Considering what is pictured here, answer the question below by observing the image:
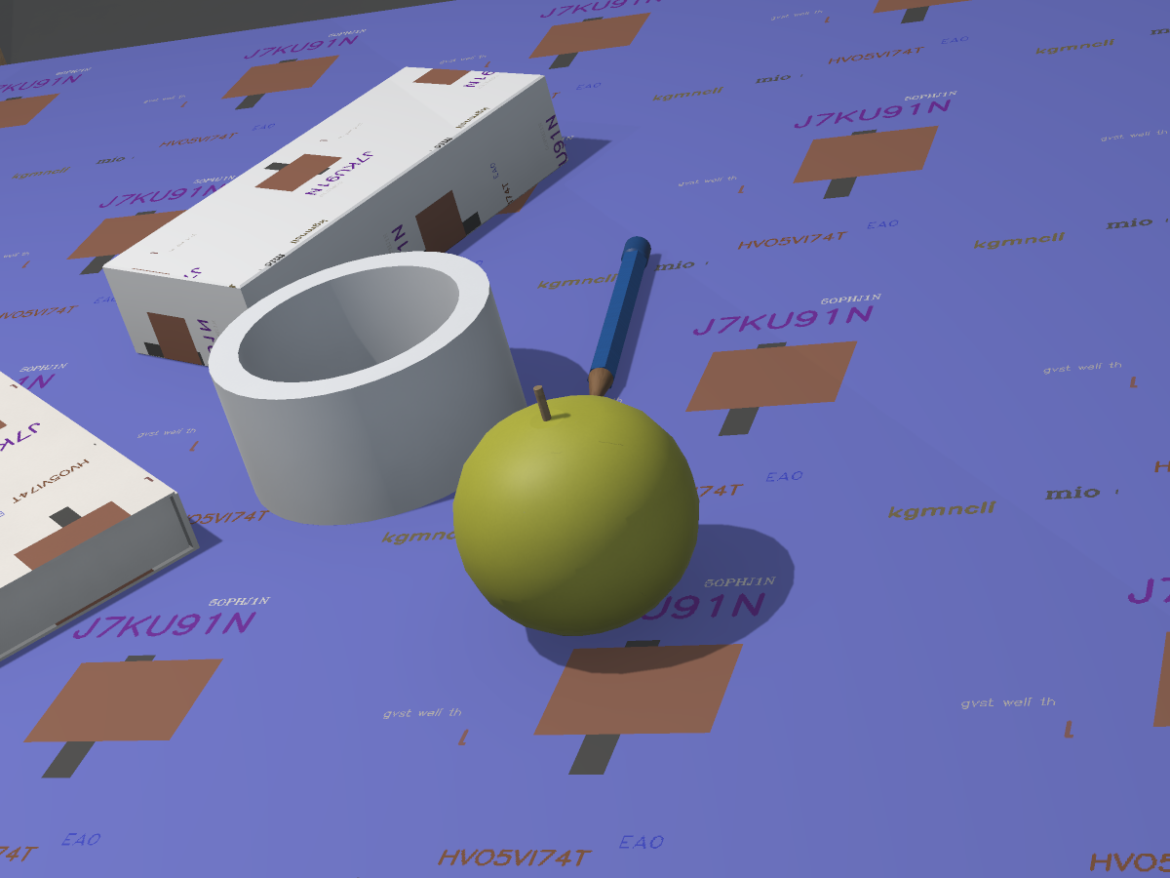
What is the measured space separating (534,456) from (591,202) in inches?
12.10

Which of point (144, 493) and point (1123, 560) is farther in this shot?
point (144, 493)

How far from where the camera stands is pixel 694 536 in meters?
0.650

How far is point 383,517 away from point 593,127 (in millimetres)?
295

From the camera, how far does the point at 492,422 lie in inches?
29.80

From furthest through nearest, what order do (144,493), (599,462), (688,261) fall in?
(688,261) > (144,493) > (599,462)

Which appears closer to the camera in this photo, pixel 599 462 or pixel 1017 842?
pixel 1017 842

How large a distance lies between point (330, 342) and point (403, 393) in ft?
0.286

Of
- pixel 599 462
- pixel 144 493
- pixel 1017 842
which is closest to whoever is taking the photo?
pixel 1017 842

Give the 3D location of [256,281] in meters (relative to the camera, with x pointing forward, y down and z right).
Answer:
(0.843, -0.057, -0.119)

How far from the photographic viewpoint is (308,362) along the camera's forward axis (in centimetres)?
80.8

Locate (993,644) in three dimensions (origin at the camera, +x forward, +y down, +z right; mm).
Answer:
(611, 54, 107)

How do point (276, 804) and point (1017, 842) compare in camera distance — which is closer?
point (1017, 842)

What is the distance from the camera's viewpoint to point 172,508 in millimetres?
755

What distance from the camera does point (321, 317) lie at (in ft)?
2.641

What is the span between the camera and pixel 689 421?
0.752 metres

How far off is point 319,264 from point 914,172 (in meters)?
0.224

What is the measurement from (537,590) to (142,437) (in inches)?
10.30

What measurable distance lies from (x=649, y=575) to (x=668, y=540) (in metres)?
0.011

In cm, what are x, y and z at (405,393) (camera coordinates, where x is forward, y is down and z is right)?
(73.1, -1.4, -5.6)

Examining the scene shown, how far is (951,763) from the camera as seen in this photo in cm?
57.4

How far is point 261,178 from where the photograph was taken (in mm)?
924

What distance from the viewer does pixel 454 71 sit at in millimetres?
973
